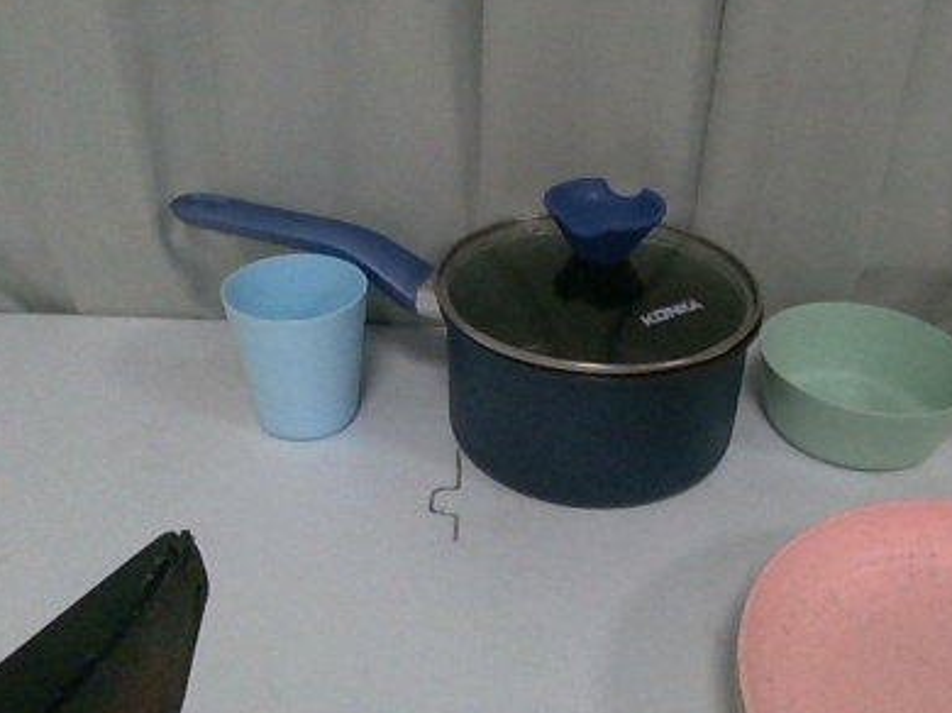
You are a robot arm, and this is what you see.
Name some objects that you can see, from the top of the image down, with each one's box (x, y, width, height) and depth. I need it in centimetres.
- dark blue saucepan: [171, 178, 591, 330], 49.3 cm
- light blue cup: [222, 254, 147, 186], 49.2 cm

